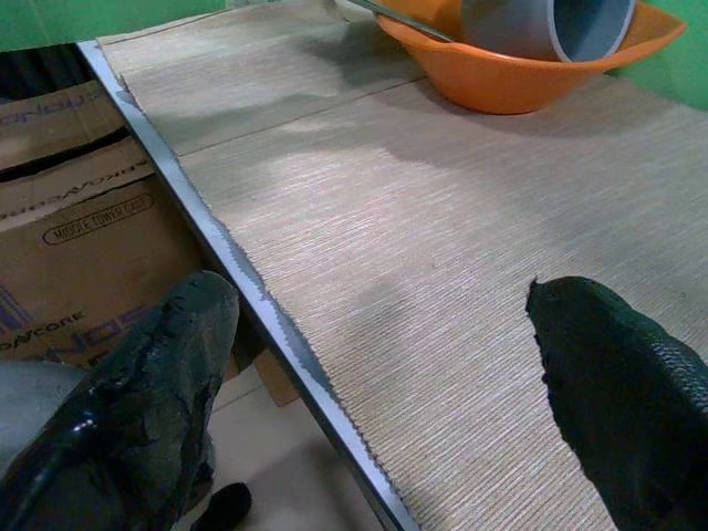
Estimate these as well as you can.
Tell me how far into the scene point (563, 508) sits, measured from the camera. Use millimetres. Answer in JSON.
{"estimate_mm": 129}

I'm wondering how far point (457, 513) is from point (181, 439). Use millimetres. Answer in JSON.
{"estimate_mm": 94}

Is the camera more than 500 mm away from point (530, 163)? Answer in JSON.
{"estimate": false}

